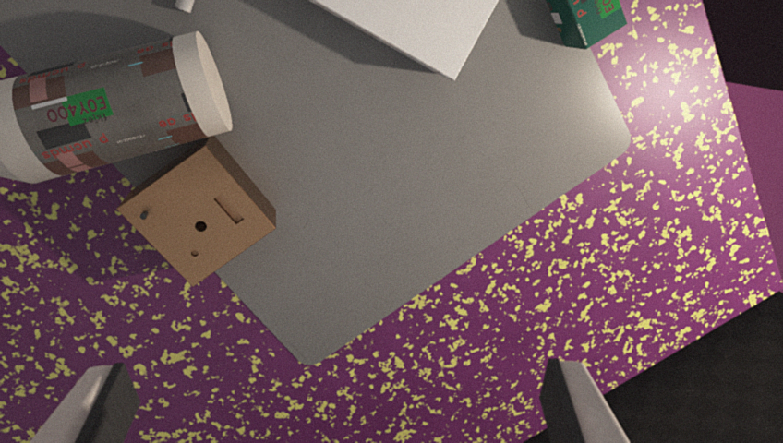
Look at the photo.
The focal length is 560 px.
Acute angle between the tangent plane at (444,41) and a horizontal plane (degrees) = 0°
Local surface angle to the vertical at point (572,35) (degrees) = 0°
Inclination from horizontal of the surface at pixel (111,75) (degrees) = 40°
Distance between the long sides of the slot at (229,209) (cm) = 0.7 centimetres
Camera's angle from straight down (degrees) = 23°
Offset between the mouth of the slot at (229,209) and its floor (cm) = 0.5 centimetres
